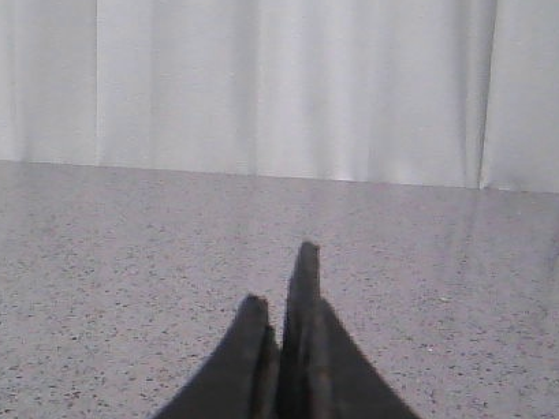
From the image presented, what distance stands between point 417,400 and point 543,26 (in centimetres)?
53.6

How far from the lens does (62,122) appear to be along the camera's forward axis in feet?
2.509

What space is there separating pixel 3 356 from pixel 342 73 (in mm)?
503

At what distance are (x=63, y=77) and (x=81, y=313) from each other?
0.421 metres

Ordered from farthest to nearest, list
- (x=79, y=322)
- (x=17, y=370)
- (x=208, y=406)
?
(x=79, y=322) > (x=17, y=370) > (x=208, y=406)

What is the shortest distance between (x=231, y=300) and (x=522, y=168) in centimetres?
47.0

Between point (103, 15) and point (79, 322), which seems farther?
point (103, 15)

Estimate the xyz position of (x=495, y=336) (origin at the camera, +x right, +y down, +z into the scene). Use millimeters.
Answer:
(130, 76, 405)

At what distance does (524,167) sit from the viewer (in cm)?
76.9

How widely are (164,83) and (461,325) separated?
1.526ft

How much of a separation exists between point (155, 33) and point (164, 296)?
0.394 metres

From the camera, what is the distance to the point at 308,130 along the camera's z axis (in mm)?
766

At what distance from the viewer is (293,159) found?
30.51 inches

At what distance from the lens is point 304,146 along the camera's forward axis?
30.35 inches

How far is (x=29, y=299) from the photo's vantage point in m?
0.421

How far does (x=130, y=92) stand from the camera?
754mm

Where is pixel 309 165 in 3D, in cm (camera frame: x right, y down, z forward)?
(3.5, -5.1, 77.7)

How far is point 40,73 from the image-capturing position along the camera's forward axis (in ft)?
2.458

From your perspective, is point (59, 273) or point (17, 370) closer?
point (17, 370)

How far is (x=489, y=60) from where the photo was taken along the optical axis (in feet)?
2.439

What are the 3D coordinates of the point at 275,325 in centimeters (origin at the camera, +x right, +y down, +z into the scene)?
(-0.2, 6.9, 40.2)

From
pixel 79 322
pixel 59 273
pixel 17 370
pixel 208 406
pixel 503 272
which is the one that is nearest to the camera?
pixel 208 406
